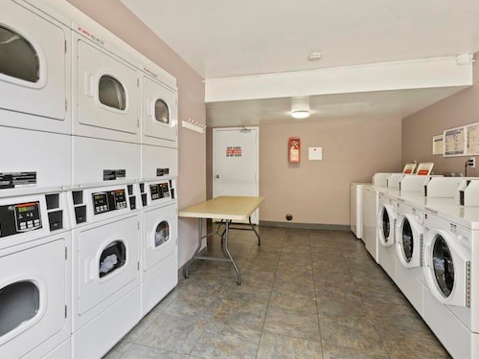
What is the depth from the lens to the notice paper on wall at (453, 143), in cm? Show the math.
Opposite edges: (455, 127), (455, 156)
Actual size across the view ~ 35.4 cm
Size in pixels = 156 - 127 = 29 px
Focal length ~ 260 px
Depth = focal length * actual size / size in pixels = 260 * 35.4 / 29 = 317.4 cm
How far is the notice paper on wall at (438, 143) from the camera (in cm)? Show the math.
Opposite edges: (437, 135), (437, 155)
Actual size across the view ~ 27.7 cm
Size in pixels = 155 - 135 = 20 px
Depth = focal length * actual size / size in pixels = 260 * 27.7 / 20 = 360.1 cm
